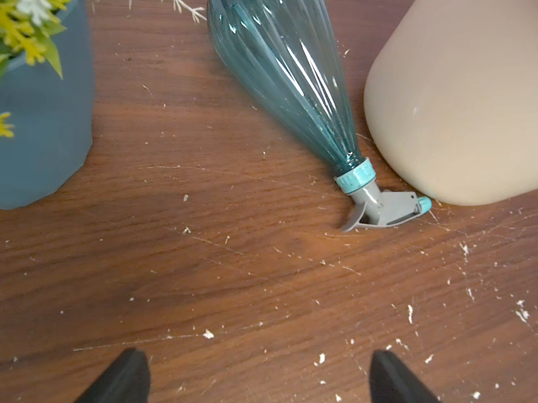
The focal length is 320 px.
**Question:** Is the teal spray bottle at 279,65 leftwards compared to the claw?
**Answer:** No.

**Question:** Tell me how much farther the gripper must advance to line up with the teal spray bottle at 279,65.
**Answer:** Looking down the gripper's axis, the fingertips are behind the teal spray bottle at 279,65 by 18.3 cm.

